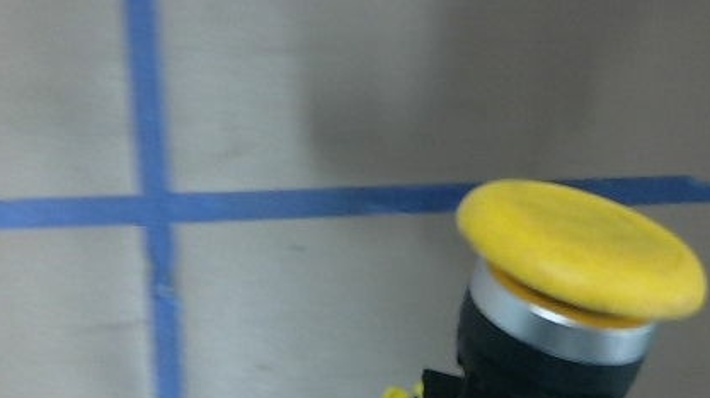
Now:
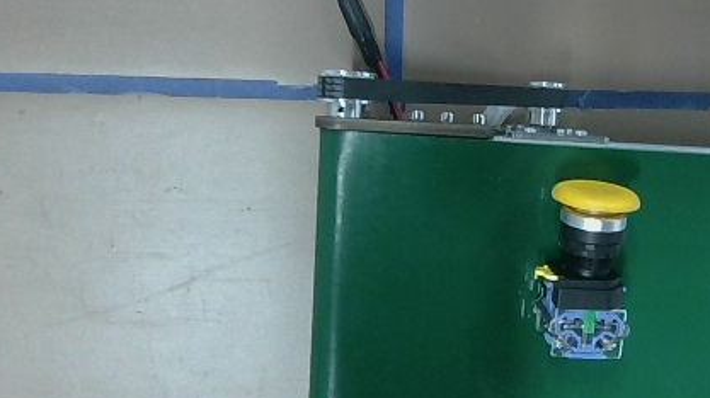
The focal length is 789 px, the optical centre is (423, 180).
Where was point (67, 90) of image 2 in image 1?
[369, 214]
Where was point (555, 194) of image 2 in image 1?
out of view
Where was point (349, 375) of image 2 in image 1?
out of view
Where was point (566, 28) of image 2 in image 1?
out of view
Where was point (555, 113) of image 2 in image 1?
out of view
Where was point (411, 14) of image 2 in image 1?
out of view
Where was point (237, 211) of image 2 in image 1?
hidden
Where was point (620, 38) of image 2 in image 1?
out of view
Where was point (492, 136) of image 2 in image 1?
out of view
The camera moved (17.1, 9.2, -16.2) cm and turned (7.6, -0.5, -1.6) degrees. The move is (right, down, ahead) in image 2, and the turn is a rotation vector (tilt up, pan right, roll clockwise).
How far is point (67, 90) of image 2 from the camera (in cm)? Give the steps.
Match in image 1: (369, 214)
Lens distortion: small
With the camera's turn undone = (369, 214) rotated by (-7.6, 0.5, 1.6) degrees = (373, 319)
Parallax in x = 373 - 67 = 306 px
Pixels from centre = 373 - 423 = -50 px
Depth = (focal length · move right - pixels from centre · move ahead) / parallax = (789 · 17.1 - (-50) · (-16.2)) / 306 = (13491.9 - 810) / 306 = 12681.9 / 306 = 41.4 cm
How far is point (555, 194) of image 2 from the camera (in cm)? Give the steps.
Match in image 1: out of view, so can't triangulate
Depth by eye ≈ 36.7 cm
